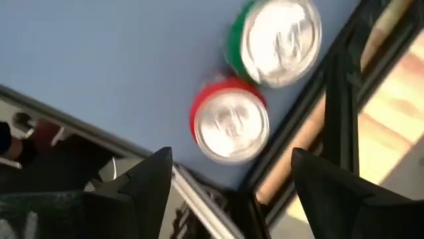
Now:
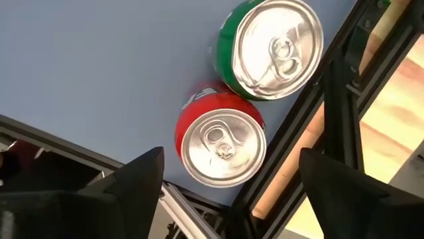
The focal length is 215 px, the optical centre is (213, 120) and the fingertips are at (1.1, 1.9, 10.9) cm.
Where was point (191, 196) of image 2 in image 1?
[201, 178]
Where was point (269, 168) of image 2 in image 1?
[273, 153]
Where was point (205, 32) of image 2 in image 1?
[215, 27]
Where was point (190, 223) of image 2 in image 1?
[202, 206]
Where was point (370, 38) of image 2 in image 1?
[372, 32]
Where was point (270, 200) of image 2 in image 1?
[273, 184]
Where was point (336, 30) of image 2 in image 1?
[341, 24]
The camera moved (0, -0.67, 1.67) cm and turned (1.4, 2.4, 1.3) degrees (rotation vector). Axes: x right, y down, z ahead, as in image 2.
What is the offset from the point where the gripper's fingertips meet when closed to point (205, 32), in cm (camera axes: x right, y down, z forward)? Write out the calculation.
In image 1: (215, 27)
Lens distortion: small
With the camera's turn undone = (215, 27) rotated by (-1.4, -2.4, -1.3) degrees = (204, 33)
Disparity in x = 204 - 205 = -1 px, too small to triangulate
Depth by eye ≈ 18.9 cm
Right of the camera = (x - centre x) * depth / focal length = (205 - 213) * 18.9 / 215 = -0.7 cm
Down from the camera = (y - centre y) * depth / focal length = (32 - 120) * 18.9 / 215 = -7.7 cm
From the fingertips = (right, down, depth) - fingertips = (-0.7, -7.7, 18.9) - (1.1, 1.9, 10.9) = (-1.8, -9.6, 8.0) cm
Between the fingers? no
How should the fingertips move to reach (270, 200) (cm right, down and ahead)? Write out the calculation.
In image 1: (273, 184)
Lens distortion: small
With the camera's turn undone = (273, 184) rotated by (-1.4, -2.4, -1.3) degrees = (265, 188)
Disparity in y = 188 - 200 = -12 px
Pixels from centre = 188 - 120 = 68 px
Depth = (focal length * move down - pixels from centre * move ahead) / disparity = (215 * (-0.67) - 68 * 1.67) / (-12) = (-144.05 - 113.56) / (-12) = -257.61 / (-12) = 21.5 cm
Right of the camera = (x - centre x) * depth / focal length = (270 - 213) * 21.5 / 215 = 5.7 cm
Down from the camera = (y - centre y) * depth / focal length = (200 - 120) * 21.5 / 215 = 8.0 cm
From the fingertips = (right, down, depth) - fingertips = (5.7, 8.0, 21.5) - (1.1, 1.9, 10.9) = (4.6, 6.1, 10.6) cm
Between the fingers? no
